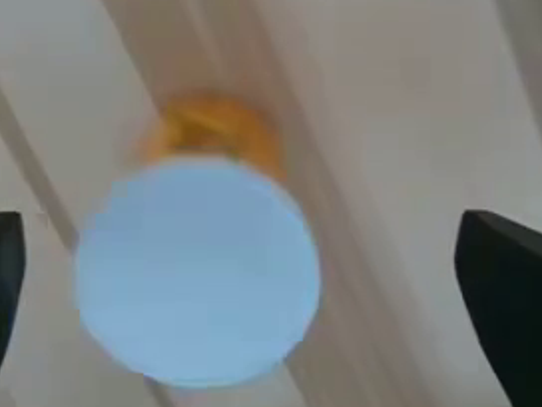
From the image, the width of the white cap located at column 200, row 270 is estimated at 45 mm.
